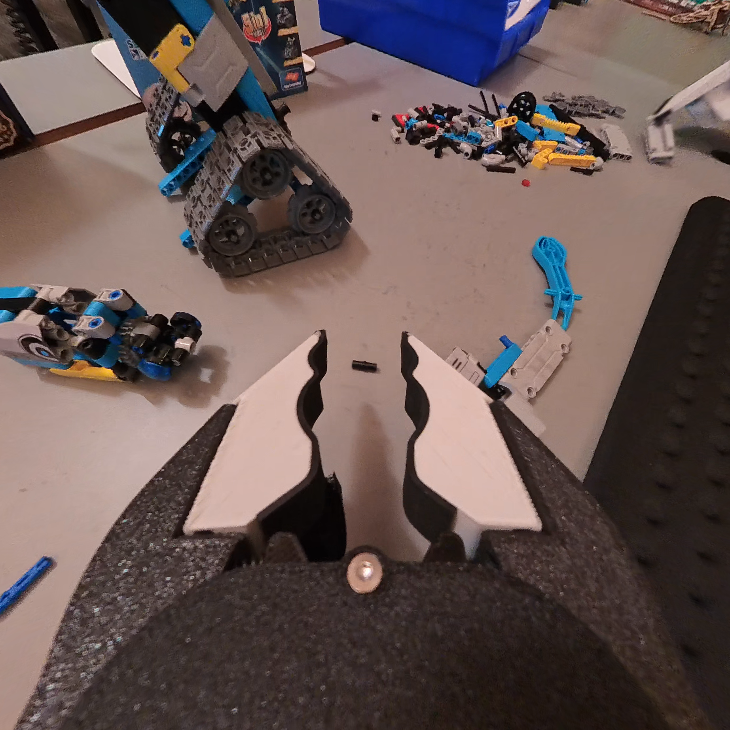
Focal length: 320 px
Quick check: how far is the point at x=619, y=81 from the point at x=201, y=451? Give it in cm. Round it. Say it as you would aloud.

Seventy-seven centimetres.

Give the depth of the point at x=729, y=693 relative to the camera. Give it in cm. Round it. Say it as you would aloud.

Twelve centimetres.

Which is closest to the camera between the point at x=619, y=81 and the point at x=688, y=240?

The point at x=688, y=240.

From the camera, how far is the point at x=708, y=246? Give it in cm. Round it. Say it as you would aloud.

Twenty-eight centimetres.

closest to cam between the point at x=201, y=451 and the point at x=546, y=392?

The point at x=201, y=451.

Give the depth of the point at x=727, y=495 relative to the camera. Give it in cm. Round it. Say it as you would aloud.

Sixteen centimetres.

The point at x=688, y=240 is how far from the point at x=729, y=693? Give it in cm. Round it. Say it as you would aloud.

Thirty-three centimetres.

